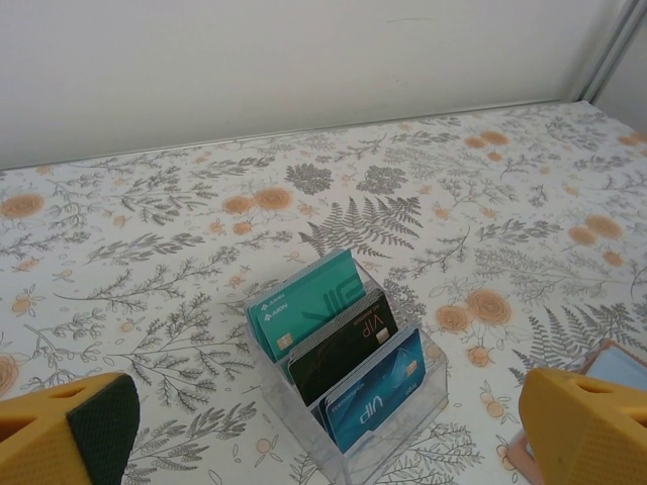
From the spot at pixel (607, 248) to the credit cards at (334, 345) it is 362 millimetres.
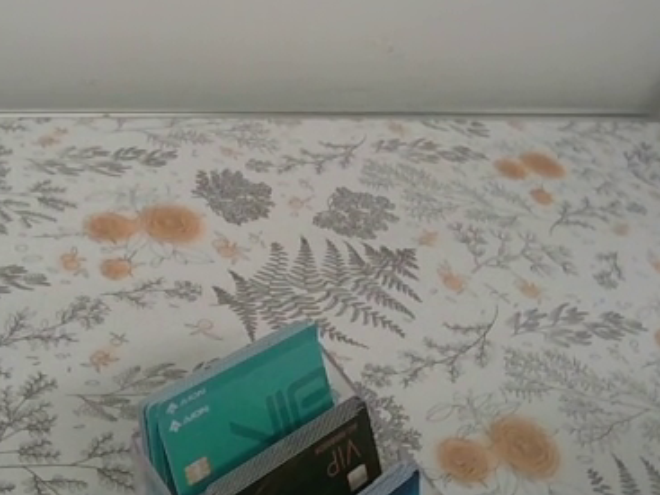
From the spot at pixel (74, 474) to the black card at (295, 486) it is 108 millimetres.
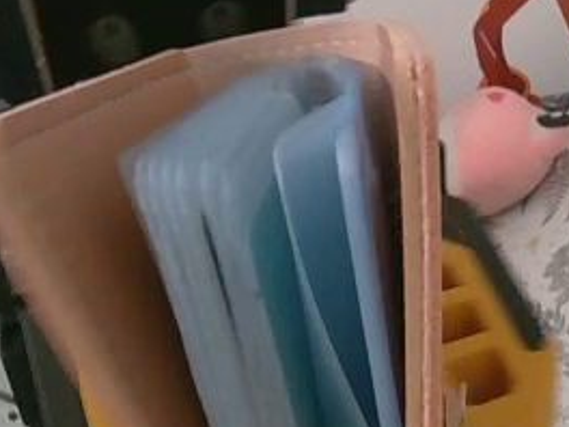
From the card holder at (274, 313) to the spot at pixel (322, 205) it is 12 millimetres.
